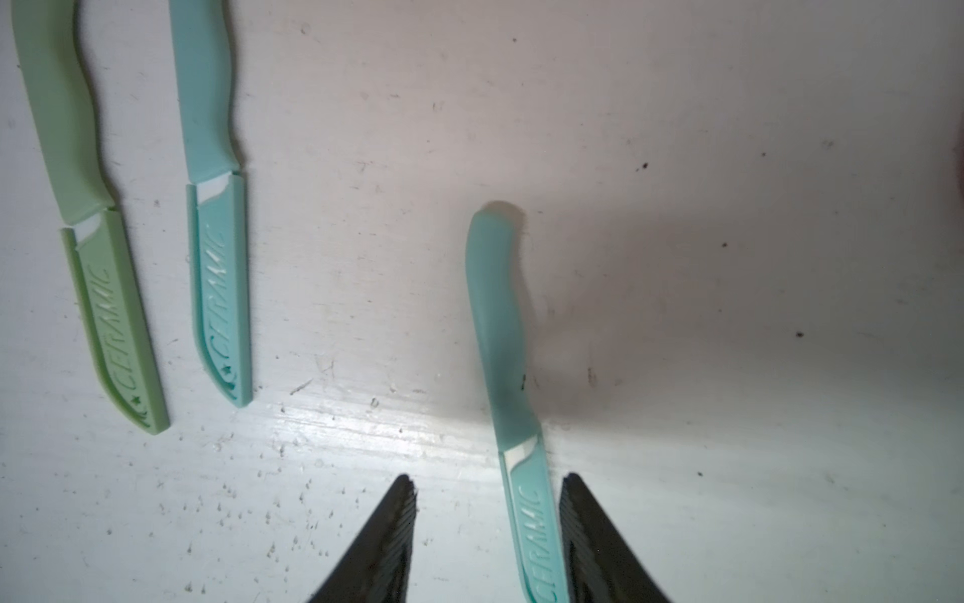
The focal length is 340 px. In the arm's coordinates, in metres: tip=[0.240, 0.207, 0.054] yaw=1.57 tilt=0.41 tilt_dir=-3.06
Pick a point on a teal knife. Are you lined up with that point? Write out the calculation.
Teal knife: at (199, 28)
Spot straight below the gripper: (488, 421)
Error right in the picture ≈ -0.111 m
Error up in the picture ≈ 0.143 m
Picture right, in the arm's axes = (cos(yaw), sin(yaw)) = (cos(1.57), sin(1.57)) = (0.001, 1.000)
Picture up, in the arm's axes = (-sin(yaw), cos(yaw)) = (-1.000, 0.001)
Move = error right × picture right + error up × picture up = -0.111 × (0.001, 1.000) + 0.143 × (-1.000, 0.001) = (-0.143, -0.111) m
New position = tip + move = (0.240, 0.207) + (-0.143, -0.111) = (0.097, 0.096) m
Distance to move = √((-0.143)² + (-0.111)²) = 0.181 m
Lined up (within 0.02 m)? 0.181 ≥ 0.02, so no
